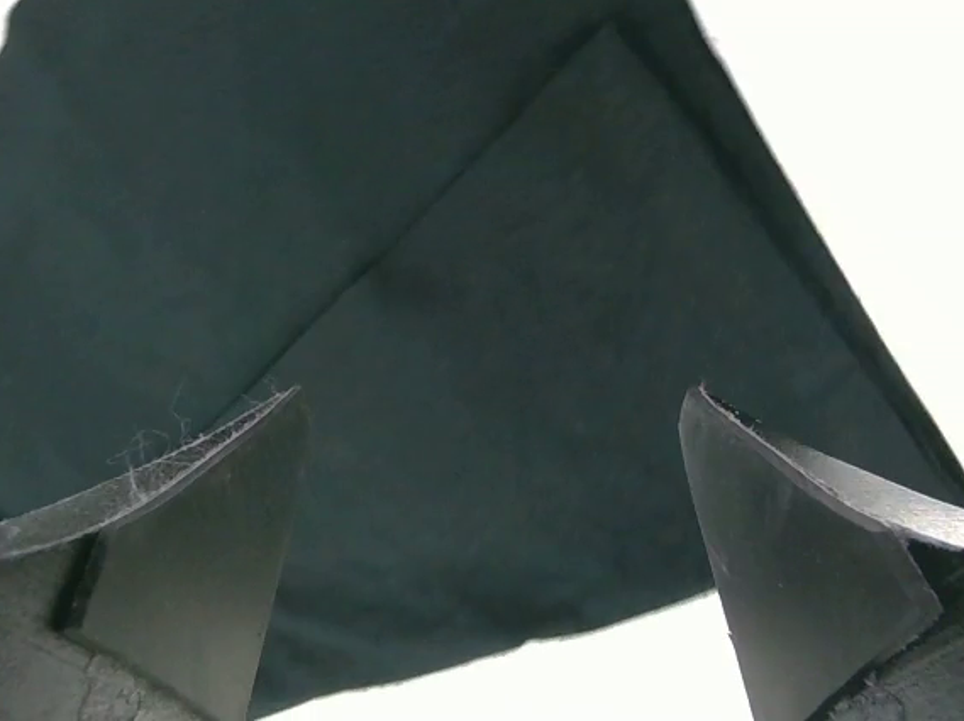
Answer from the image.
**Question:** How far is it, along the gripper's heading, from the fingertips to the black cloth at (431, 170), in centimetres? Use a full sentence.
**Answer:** The remaining forward travel before the fingers are even with the black cloth at (431, 170) is 10.4 cm.

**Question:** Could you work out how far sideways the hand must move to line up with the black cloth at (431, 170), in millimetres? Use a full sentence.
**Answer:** The left/right gap between the gripper fingers and the black cloth at (431, 170) measures 21 mm left.

